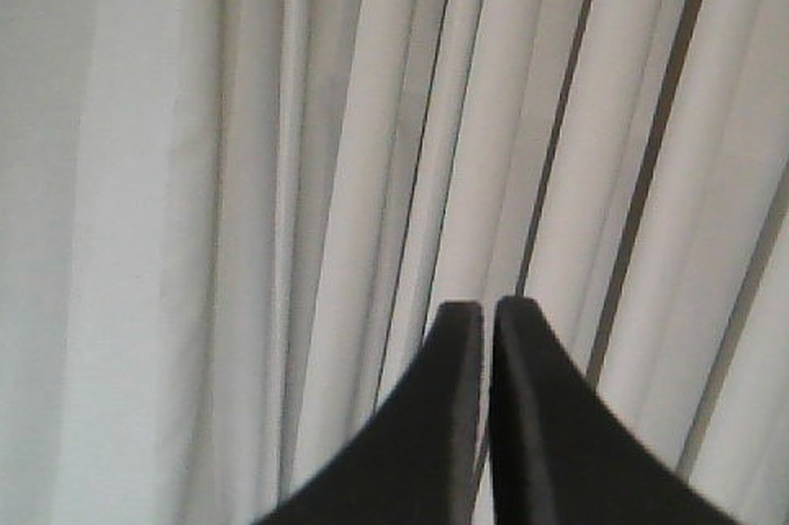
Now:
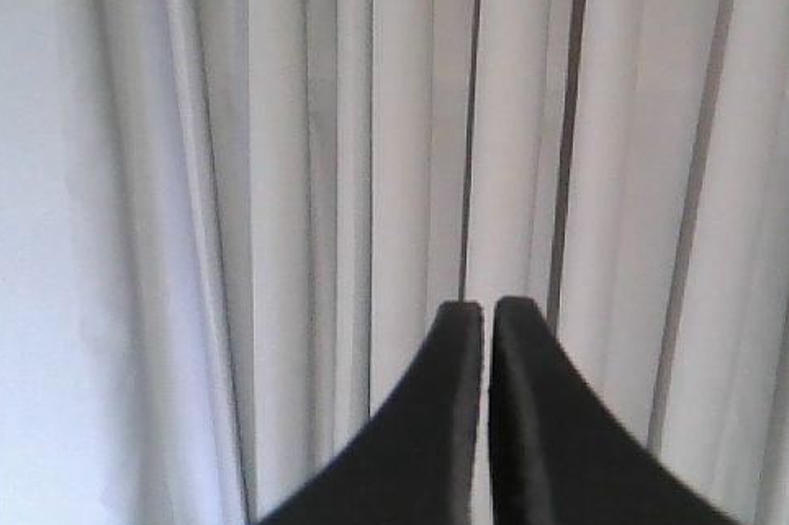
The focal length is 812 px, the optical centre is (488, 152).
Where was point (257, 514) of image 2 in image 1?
[290, 491]
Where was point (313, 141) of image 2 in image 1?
[397, 152]
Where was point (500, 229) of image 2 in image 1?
[563, 266]
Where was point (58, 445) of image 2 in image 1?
[121, 401]
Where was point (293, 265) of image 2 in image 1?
[360, 267]
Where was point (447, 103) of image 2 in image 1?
[531, 137]
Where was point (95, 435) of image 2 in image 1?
[156, 399]
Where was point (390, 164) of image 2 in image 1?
[468, 188]
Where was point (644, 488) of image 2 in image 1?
on the gripper
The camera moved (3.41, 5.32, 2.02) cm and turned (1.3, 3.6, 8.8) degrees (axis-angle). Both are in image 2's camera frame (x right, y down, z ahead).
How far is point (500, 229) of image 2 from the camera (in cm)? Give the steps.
Same point in image 1: (563, 266)
Lens distortion: small
With the camera's turn undone = (563, 266) rotated by (-1.3, -3.6, -8.8) degrees = (530, 275)
Disparity in y = 275 - 229 = 46 px
Pixels from centre = 275 - 152 = 123 px
Depth = (focal length × move down - pixels from centre × move ahead) / disparity = (812 × 5.32 - 123 × 2.02) / 46 = (4319.84 - 248.46) / 46 = 4071.38 / 46 = 88.5 cm
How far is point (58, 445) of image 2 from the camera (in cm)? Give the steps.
Same point in image 1: (121, 401)
Lens distortion: small
With the camera's turn undone = (121, 401) rotated by (-1.3, -3.6, -8.8) degrees = (101, 488)
Disparity in x = 101 - 58 = 43 px
Pixels from centre = 101 - 488 = -387 px
Depth = (focal length × move right - pixels from centre × move ahead) / disparity = (812 × 3.41 - (-387) × 2.02) / 43 = (2768.92 - (-781.74)) / 43 = 3550.66 / 43 = 82.6 cm
